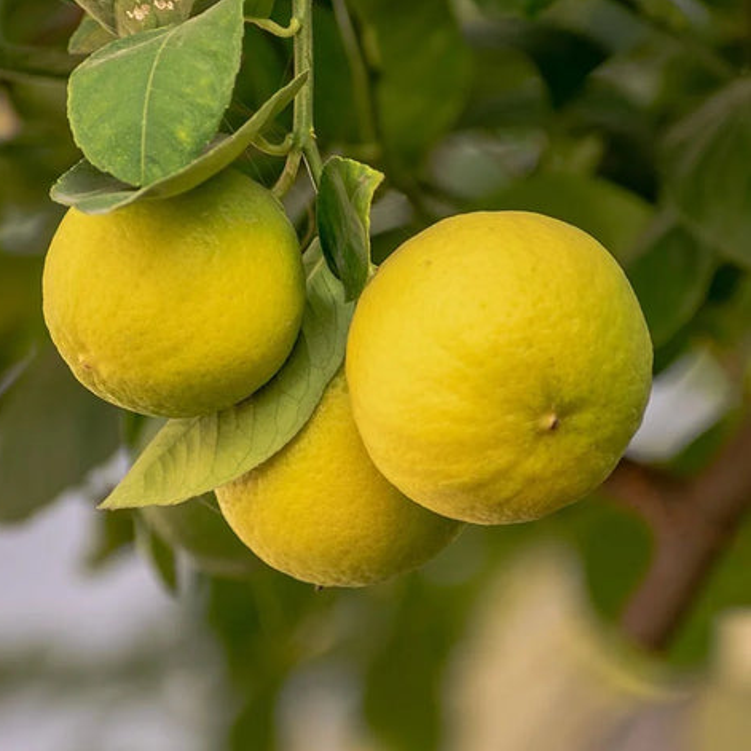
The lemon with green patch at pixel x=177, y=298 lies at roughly 19 in from the camera.
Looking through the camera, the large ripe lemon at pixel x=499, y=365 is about 19 in away.
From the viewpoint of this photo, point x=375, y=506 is 21 in away.
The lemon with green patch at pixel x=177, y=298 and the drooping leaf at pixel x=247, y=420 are 2 in apart.
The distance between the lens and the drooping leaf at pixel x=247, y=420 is 21 in.
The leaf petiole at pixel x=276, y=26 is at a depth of 20 in.
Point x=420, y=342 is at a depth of 19 in.
